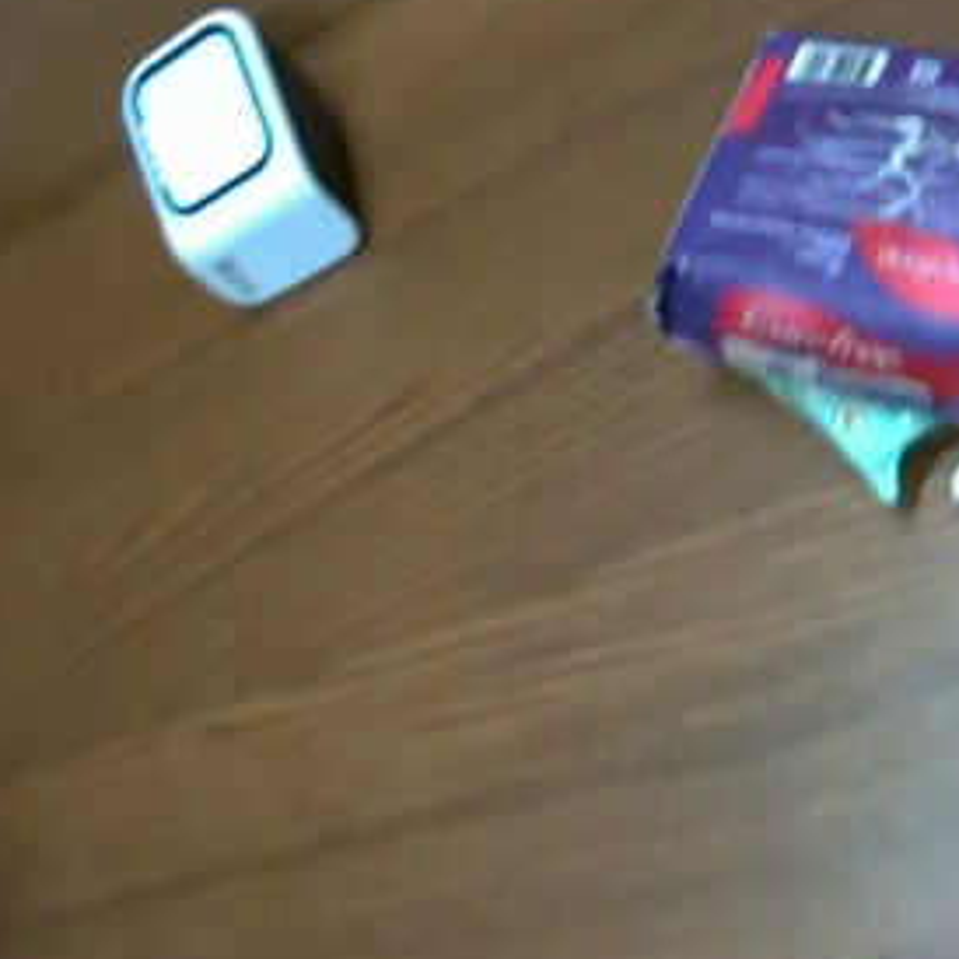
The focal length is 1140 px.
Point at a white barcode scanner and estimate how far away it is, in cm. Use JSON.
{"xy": [232, 134], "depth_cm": 57.4}
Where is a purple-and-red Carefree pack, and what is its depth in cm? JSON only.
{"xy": [901, 183], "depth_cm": 37.3}
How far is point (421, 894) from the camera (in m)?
0.476
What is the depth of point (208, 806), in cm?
54.8
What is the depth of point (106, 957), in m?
0.555
